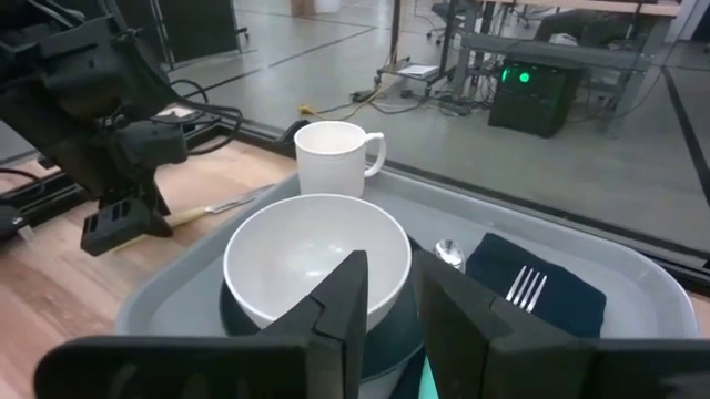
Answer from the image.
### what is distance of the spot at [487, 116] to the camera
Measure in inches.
It's roughly 114.0 inches from the lens.

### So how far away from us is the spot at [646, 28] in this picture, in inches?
I'd estimate 90.1 inches.

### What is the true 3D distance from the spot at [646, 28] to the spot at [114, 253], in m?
Looks like 3.084 metres.

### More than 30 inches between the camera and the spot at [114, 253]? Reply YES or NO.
NO

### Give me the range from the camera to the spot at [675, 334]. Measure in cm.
It's about 30.6 centimetres away.

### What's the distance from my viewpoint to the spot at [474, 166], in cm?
Roughly 226.9 centimetres from the viewpoint.

